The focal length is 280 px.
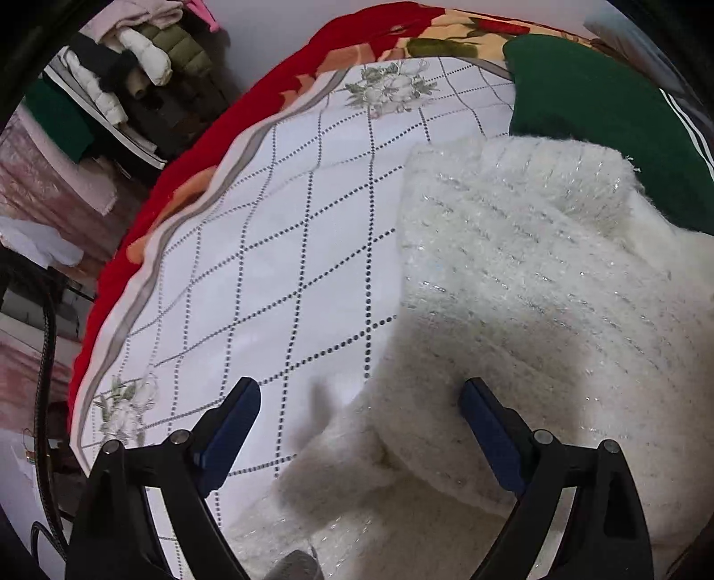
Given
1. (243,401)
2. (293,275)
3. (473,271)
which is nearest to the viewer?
(243,401)

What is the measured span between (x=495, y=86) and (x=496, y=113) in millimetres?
81

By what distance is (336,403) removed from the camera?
14.1 cm

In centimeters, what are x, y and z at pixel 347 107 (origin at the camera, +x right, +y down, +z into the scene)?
(-1.2, -22.3, 25.3)

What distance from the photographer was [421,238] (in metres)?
0.148

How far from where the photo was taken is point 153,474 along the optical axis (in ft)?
0.157

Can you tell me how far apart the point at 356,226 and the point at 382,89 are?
0.729 ft

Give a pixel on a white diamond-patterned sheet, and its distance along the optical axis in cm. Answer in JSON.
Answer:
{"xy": [290, 246], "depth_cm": 19.1}

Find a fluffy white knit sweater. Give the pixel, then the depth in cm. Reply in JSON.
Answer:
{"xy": [527, 286], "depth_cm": 12.1}

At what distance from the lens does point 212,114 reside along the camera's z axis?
47.81 inches

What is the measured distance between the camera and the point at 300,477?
0.124m

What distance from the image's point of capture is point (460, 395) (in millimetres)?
110

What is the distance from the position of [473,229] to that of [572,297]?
0.067 m

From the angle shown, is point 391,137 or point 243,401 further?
point 391,137

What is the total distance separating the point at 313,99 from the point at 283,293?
30.3 centimetres

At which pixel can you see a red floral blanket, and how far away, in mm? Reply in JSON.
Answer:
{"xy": [268, 98], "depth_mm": 346}

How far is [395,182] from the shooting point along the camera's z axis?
190 mm

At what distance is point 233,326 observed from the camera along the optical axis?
0.583 feet

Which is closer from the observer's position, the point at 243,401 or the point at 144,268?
the point at 243,401

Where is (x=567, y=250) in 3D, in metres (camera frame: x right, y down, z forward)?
(0.115, -0.029, 0.116)
